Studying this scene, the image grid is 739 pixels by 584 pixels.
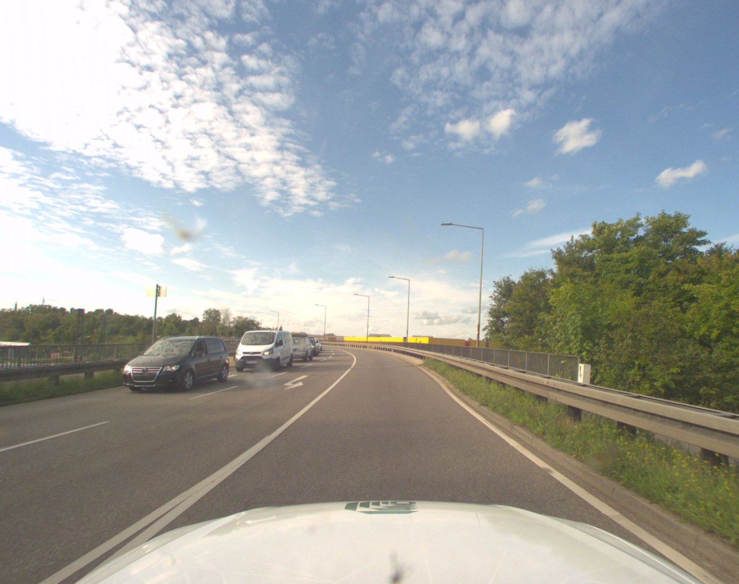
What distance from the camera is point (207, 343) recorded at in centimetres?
1438

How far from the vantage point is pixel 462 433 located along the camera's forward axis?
22.1ft

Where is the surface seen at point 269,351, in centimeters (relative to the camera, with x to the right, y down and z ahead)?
(-458, 273, 1980)

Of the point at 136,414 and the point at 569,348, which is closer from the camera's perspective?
the point at 136,414

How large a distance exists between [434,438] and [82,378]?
11.6 meters

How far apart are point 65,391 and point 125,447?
7401mm

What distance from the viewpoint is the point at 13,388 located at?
10.8m

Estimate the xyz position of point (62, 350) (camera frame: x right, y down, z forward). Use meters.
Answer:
(-11.30, 2.18, 15.95)

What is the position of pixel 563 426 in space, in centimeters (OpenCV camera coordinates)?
(272, 186, 589)

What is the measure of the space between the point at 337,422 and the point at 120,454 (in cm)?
343

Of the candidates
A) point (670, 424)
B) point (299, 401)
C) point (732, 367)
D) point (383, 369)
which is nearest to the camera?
point (670, 424)

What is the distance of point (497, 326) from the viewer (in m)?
26.9

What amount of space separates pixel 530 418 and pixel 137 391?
36.1 ft

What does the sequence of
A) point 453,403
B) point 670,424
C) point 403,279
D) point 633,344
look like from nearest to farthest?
point 670,424 < point 453,403 < point 633,344 < point 403,279

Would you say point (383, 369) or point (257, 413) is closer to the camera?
point (257, 413)

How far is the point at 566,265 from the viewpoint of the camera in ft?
79.7

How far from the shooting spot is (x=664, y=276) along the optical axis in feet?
75.4

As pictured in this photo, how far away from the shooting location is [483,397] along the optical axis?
863cm

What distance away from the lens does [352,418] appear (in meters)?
8.10

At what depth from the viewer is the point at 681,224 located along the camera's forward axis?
2388 cm

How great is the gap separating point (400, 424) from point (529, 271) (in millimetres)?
19340

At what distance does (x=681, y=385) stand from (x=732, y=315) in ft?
9.14
